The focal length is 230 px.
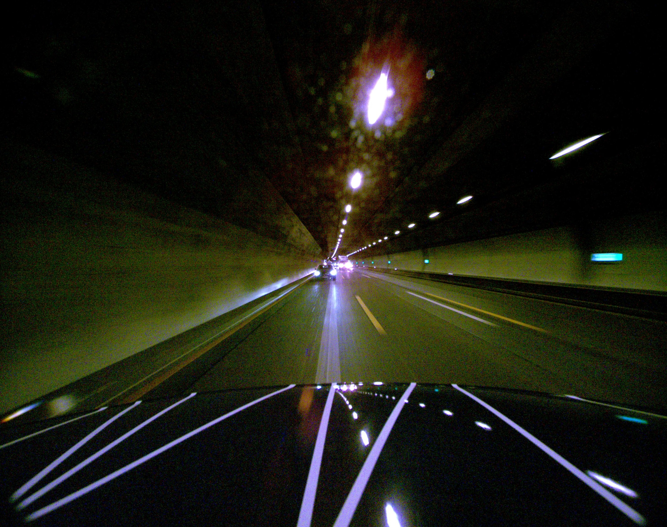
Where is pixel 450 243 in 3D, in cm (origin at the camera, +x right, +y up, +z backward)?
(1167, 224, -2356)

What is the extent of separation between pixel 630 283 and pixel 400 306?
9.52m

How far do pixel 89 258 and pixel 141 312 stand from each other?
1.28 meters

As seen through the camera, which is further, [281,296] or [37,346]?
[281,296]

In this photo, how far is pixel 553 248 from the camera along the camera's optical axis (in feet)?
42.0

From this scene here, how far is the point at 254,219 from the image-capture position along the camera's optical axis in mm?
9939

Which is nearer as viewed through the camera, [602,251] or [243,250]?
[243,250]

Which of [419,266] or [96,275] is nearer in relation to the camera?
[96,275]

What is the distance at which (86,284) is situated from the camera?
3553mm

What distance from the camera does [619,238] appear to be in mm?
9796

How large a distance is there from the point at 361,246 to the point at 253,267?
4608cm

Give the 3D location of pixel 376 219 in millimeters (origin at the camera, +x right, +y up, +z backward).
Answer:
(3627, 3983, -20162)

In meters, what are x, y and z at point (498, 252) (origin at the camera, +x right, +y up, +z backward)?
(11.99, 1.00, -17.14)

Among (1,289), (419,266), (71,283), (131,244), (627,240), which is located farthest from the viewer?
(419,266)

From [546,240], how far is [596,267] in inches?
112

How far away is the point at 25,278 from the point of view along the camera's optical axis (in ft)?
9.40

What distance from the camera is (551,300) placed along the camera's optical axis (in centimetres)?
774

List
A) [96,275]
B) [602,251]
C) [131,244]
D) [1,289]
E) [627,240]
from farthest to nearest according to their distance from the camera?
[602,251]
[627,240]
[131,244]
[96,275]
[1,289]

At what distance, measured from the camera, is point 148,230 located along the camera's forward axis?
15.5 feet

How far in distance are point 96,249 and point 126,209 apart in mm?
872

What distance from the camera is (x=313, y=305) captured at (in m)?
9.40

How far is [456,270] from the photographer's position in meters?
22.9

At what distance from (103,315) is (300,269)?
855 inches
